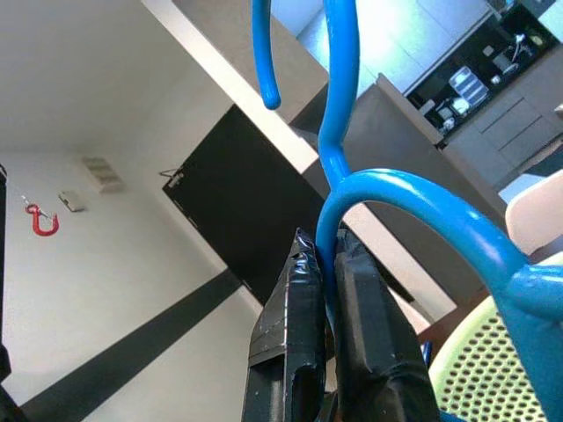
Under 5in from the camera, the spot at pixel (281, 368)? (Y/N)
Y
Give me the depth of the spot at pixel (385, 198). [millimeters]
Roughly 70mm from the viewpoint.
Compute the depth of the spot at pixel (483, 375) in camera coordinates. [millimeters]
Around 326mm.
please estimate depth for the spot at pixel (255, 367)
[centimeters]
Roughly 6.9cm.
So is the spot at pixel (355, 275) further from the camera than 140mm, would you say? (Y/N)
N
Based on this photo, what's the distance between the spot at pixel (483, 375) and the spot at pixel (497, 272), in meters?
It's about 0.335m.
